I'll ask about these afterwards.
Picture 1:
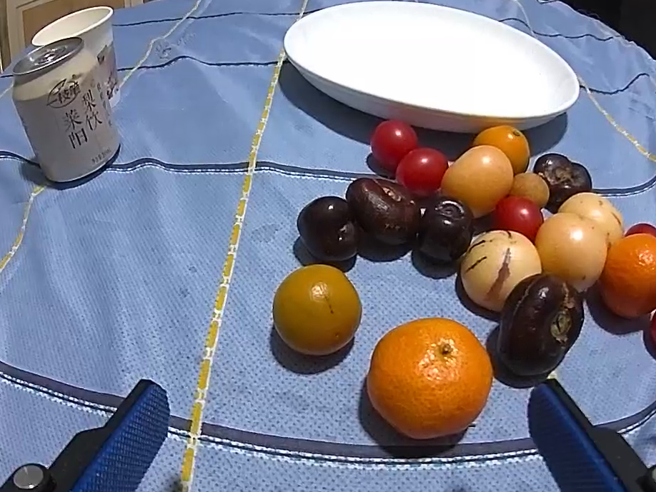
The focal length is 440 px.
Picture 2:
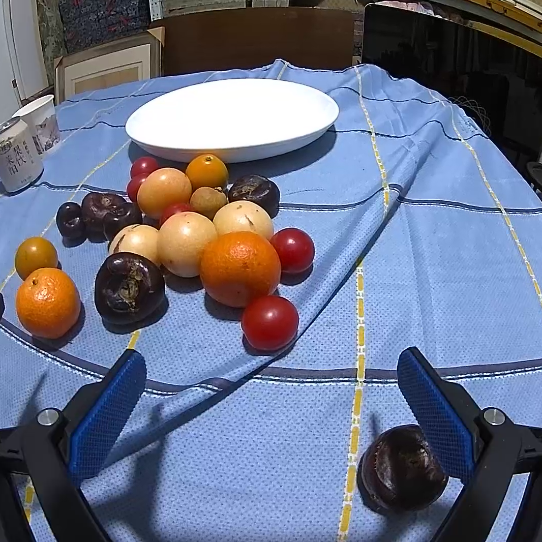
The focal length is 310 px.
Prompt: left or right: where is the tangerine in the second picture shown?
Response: left

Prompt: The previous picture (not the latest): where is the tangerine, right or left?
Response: right

